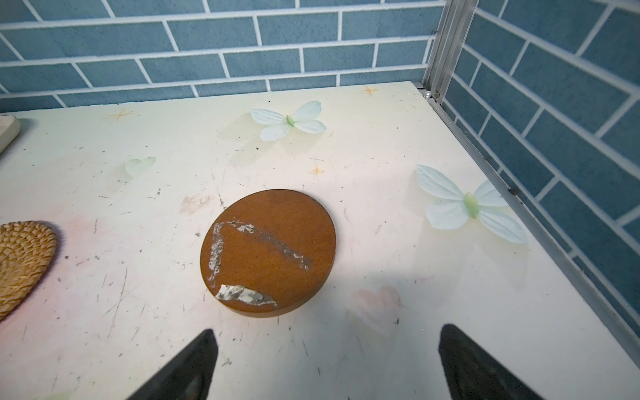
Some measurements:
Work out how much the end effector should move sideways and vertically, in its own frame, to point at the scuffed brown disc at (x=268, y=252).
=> 0.044 m left, 0.024 m down
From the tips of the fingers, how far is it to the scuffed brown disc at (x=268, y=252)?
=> 0.100 m
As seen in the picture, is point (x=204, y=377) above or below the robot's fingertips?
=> below
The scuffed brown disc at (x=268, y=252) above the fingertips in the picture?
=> yes
